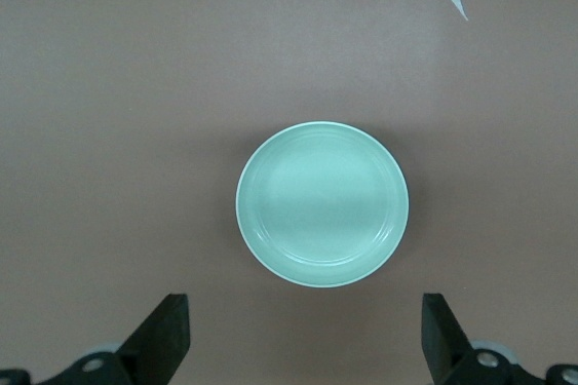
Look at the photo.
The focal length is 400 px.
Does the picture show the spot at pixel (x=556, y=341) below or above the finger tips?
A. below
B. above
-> A. below
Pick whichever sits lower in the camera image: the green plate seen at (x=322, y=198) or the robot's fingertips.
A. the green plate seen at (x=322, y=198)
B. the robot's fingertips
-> B. the robot's fingertips
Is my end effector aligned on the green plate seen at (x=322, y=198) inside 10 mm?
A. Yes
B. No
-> B. No
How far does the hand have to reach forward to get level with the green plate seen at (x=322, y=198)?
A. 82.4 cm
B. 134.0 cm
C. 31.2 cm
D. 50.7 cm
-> C. 31.2 cm
